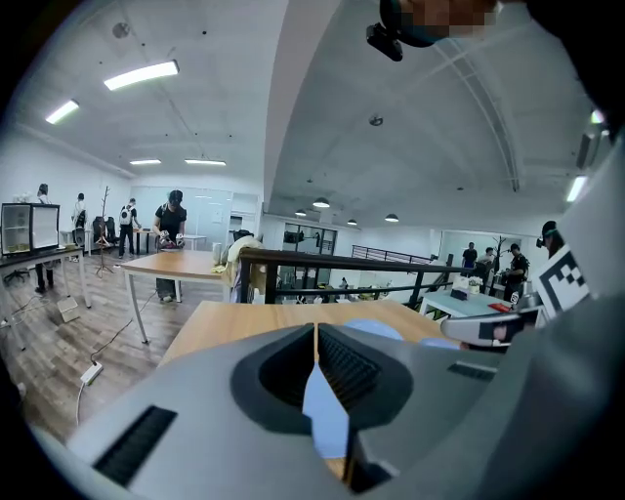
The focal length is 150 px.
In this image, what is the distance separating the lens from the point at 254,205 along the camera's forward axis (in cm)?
487.3

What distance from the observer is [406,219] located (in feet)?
18.331

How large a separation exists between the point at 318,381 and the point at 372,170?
4.949 m

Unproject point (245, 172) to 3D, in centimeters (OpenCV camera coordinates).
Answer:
(-218.2, -257.0, 425.1)

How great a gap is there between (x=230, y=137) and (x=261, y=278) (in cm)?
449.2

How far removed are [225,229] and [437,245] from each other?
7802 mm

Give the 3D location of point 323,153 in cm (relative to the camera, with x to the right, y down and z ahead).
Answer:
(31.8, -267.0, 361.6)

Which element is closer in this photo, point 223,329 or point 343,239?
point 223,329

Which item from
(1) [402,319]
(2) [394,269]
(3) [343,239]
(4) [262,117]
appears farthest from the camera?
(3) [343,239]

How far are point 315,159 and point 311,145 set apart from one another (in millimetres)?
611

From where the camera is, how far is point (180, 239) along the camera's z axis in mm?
1525

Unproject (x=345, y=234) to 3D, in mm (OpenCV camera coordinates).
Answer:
(1693, -804, 7397)

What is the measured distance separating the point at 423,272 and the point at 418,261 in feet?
16.100

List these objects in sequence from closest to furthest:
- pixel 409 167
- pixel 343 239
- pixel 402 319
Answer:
pixel 402 319, pixel 409 167, pixel 343 239

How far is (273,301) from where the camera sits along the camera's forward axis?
2.728 feet

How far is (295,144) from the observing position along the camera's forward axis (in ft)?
10.892

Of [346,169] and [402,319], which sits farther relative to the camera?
[346,169]

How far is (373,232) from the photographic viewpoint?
7076 mm

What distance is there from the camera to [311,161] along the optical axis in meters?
4.073

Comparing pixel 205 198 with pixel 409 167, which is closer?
pixel 409 167

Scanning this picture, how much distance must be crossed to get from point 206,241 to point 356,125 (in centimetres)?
522.1

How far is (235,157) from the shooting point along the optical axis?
3.856 m

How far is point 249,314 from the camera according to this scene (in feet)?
1.900
